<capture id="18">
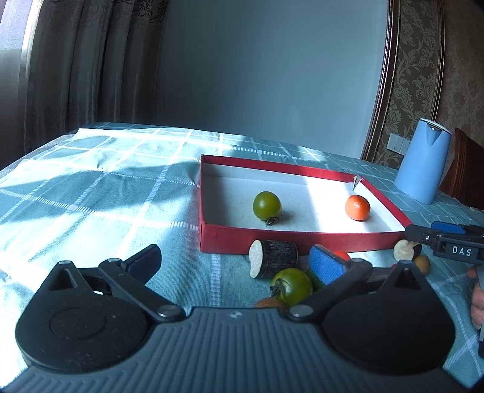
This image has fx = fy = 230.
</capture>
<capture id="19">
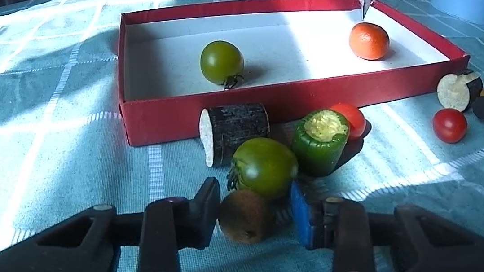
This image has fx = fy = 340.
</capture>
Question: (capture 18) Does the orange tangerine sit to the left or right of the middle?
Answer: Right

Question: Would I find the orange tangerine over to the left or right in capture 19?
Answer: Right

